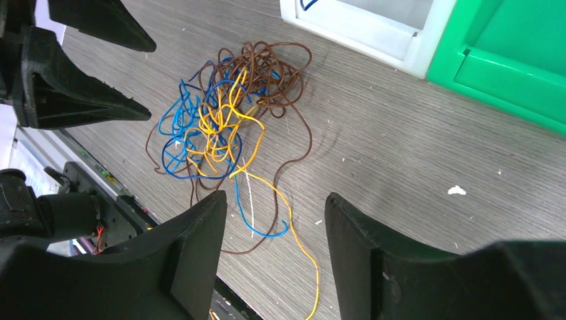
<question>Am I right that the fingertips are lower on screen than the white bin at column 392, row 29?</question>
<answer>Yes.</answer>
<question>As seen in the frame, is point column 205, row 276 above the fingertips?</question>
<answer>No.</answer>
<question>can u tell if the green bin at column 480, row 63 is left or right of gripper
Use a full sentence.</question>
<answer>To reach the green bin at column 480, row 63, the hand has to go right.</answer>
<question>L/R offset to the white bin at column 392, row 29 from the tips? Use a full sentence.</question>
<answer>In the left-right direction, the white bin at column 392, row 29 is displaced from the claw by 7.3 centimetres right.</answer>
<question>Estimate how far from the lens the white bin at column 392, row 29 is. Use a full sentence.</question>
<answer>The z-distance from the camera to the white bin at column 392, row 29 is 17.7 centimetres.</answer>
